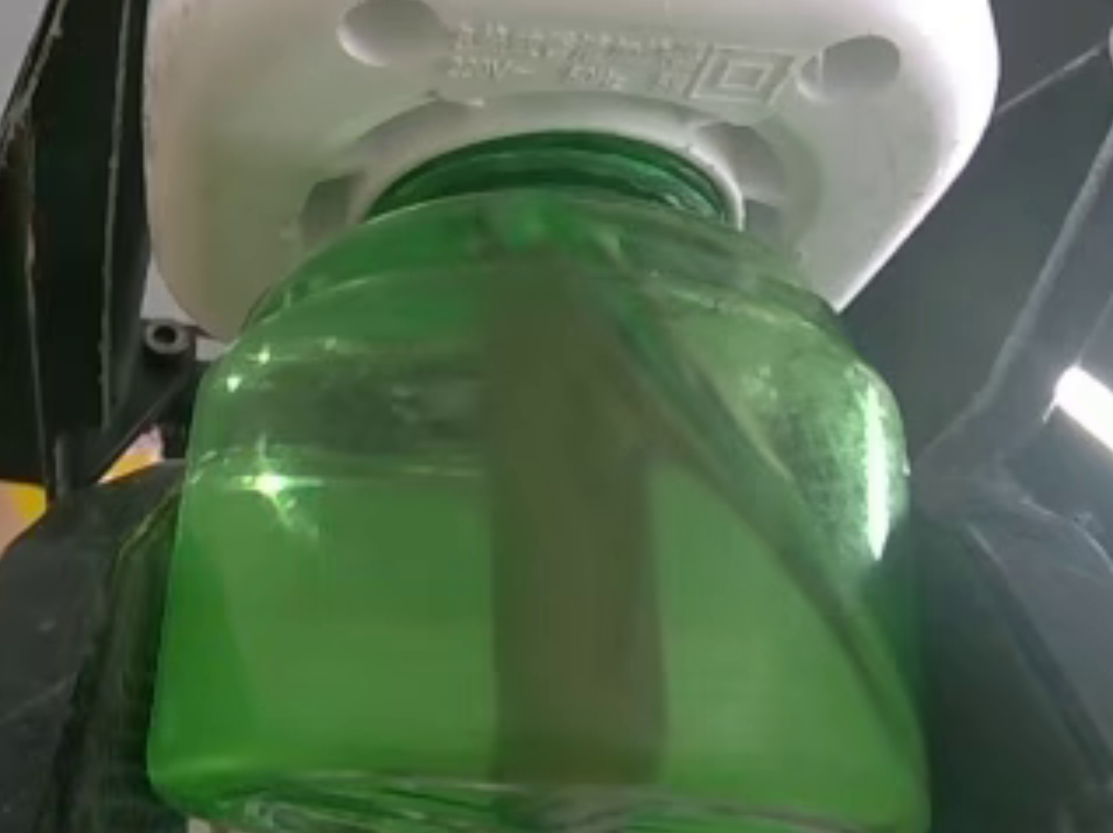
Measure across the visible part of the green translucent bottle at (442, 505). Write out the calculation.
Real span ≈ 4.0 cm
Edge pixels: (183, 505), (904, 505)
Span in the image = 904 - 183 = 721 px
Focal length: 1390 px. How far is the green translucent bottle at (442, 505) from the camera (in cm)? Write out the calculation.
Depth = focal length × real span / span in the image = 1390 × 4.0 / 721 = 7.7 cm
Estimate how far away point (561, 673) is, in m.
0.069
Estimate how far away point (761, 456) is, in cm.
7.4
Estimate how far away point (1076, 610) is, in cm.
7.2
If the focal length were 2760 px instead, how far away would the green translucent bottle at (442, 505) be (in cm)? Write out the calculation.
Depth = focal length × real span / span in the image = 2760 × 4.0 / 721 = 15.3 cm
